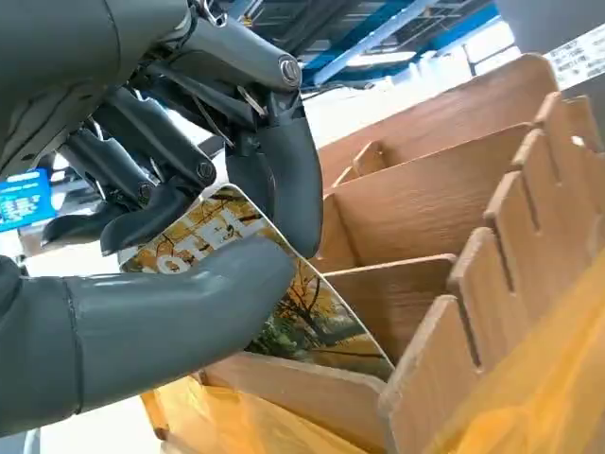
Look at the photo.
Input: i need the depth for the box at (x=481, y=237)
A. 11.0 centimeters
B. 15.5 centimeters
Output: A. 11.0 centimeters
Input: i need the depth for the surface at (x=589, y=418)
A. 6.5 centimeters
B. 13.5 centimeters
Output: B. 13.5 centimeters
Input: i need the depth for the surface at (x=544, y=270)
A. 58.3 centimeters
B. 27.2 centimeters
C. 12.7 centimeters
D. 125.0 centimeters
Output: C. 12.7 centimeters
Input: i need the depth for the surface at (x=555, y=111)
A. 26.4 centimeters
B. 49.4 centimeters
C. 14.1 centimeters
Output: C. 14.1 centimeters
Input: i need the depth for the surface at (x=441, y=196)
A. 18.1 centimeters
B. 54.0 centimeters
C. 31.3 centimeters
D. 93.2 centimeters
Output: A. 18.1 centimeters
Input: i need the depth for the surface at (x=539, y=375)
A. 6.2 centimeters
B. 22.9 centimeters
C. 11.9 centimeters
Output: C. 11.9 centimeters
